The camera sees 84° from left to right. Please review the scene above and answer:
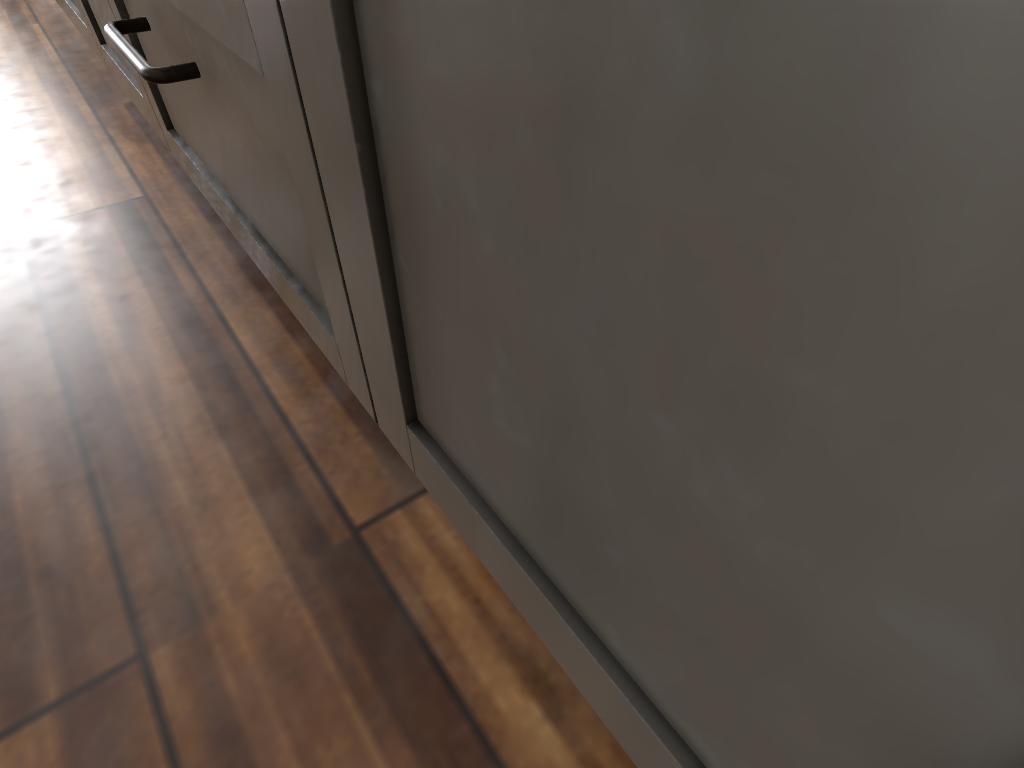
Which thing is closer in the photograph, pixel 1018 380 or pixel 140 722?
pixel 1018 380

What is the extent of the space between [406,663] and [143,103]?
82.9cm

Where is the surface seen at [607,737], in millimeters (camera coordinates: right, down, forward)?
(69, 254, 411)

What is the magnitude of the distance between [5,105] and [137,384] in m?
1.030

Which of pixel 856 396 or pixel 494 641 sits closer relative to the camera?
pixel 856 396

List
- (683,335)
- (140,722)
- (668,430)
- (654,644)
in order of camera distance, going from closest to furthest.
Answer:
(683,335)
(668,430)
(654,644)
(140,722)

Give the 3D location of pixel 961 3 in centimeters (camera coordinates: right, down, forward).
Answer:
(6.1, -5.2, 7.8)

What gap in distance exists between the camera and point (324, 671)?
43.9cm

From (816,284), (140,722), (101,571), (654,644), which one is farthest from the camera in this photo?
(101,571)

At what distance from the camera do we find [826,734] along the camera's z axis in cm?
17.0

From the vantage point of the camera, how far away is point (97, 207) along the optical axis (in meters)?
0.916

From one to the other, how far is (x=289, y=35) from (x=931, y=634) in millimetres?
312

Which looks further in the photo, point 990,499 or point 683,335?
point 683,335

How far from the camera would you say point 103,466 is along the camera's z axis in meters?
0.568

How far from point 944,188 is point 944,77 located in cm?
1.6

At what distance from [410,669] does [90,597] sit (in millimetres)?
278

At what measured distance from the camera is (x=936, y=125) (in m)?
0.086

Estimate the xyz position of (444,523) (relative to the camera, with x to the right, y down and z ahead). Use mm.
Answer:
(-63, 129, 529)

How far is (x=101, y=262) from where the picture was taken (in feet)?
2.660

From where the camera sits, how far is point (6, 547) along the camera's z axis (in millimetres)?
506

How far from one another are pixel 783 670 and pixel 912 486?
90 millimetres

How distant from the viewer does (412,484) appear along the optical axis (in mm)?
559

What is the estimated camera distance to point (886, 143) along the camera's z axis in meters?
0.092
